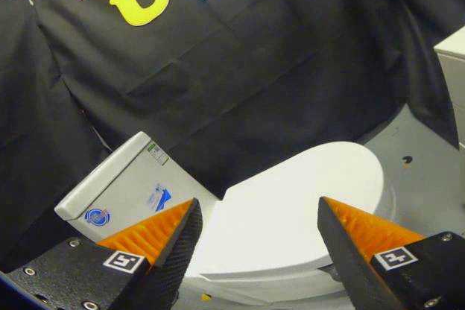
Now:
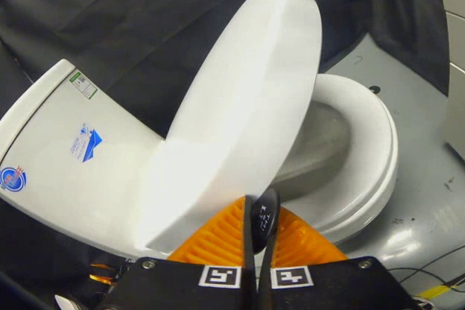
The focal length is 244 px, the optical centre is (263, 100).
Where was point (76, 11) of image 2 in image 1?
[141, 77]
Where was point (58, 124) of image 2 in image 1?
[138, 184]
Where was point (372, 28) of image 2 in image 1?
[410, 99]
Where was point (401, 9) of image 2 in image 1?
[434, 78]
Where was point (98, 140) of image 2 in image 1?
[168, 197]
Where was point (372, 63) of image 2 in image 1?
[408, 134]
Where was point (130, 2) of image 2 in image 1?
[192, 76]
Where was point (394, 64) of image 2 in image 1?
[427, 133]
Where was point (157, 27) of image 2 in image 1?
[216, 100]
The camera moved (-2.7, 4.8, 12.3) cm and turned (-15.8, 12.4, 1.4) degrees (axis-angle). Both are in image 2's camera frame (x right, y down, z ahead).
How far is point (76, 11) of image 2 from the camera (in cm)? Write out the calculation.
Match in image 1: (141, 77)
Lens distortion: too large to triangulate
Depth ≈ 73.7 cm
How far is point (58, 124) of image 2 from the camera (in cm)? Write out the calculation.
Match in image 1: (138, 184)
Lens distortion: too large to triangulate
Depth ≈ 27.7 cm
